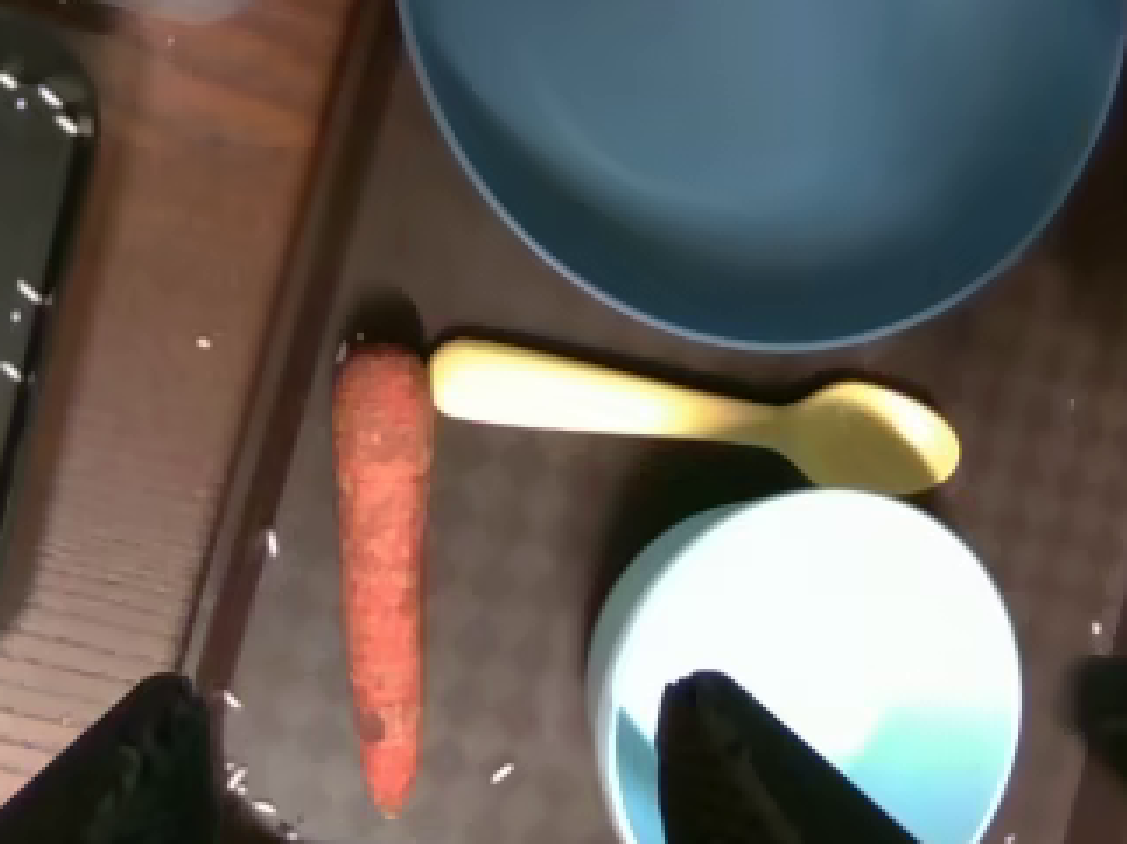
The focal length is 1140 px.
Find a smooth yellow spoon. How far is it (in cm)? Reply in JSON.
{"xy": [862, 436], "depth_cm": 33.3}
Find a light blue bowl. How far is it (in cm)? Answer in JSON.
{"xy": [817, 593], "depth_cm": 31.7}
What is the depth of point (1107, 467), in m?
0.36
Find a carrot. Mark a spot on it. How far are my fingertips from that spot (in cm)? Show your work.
Where the fingertips would meet: pixel (413, 734), depth ≈ 9.5 cm
Carrot: pixel (383, 404), depth ≈ 29.0 cm
Ahead = object depth - fingertip depth = 29.0 - 9.5 = 19.5 cm
Right of the fingertips ≈ -1.0 cm
Down from the fingertips ≈ -1.5 cm
Distance = √(ahead² + right² + down²) = √(19.5² + (-1.0)² + (-1.5)²) = 19.6 cm
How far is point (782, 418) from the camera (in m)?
0.33
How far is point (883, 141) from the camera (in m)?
0.34
